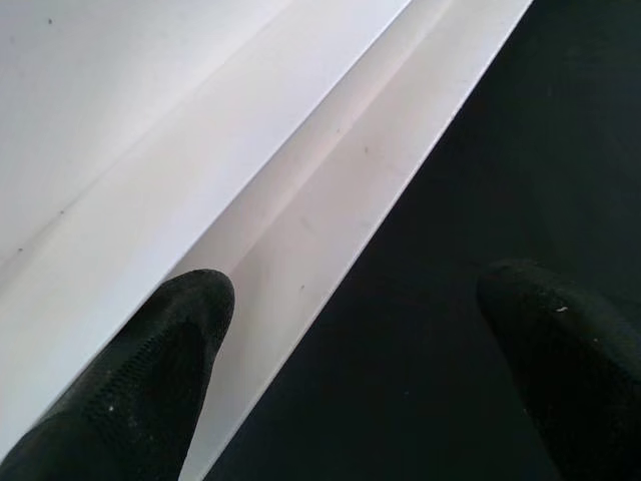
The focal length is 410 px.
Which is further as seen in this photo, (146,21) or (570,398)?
(146,21)

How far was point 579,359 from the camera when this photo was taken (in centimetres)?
7.0

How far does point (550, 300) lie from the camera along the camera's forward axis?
3.09 inches

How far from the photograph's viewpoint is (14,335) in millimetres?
92

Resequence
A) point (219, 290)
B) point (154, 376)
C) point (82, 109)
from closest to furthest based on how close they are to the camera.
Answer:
point (154, 376), point (219, 290), point (82, 109)

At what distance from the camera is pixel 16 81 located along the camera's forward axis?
88mm

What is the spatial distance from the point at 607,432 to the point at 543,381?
0.51 inches

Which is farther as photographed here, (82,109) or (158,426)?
(82,109)

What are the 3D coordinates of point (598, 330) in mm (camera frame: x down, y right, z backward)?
(15, 45, -69)

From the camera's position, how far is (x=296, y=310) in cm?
13.1

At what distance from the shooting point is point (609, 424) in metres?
0.063

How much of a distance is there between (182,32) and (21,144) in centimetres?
5.4

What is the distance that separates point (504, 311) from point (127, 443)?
7.6 cm

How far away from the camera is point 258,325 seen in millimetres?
138

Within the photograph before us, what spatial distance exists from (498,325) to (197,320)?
0.211 ft

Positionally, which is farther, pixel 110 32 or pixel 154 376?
pixel 110 32

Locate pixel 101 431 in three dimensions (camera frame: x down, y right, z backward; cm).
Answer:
(2.8, -3.3, -6.1)

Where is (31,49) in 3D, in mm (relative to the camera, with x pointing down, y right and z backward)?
(-39, -60, -83)

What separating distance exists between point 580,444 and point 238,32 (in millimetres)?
159

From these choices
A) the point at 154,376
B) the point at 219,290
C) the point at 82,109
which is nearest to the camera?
the point at 154,376

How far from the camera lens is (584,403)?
2.70 inches

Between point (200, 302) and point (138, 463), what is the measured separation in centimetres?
3.1

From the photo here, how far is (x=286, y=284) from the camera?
0.473ft
